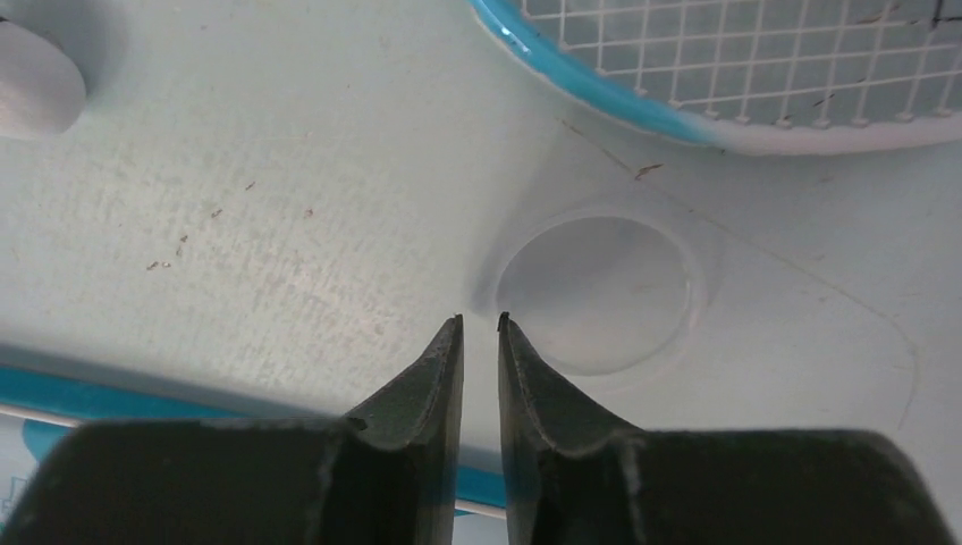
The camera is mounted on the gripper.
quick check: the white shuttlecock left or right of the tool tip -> left
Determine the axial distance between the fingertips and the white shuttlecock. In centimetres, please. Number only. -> 2.8
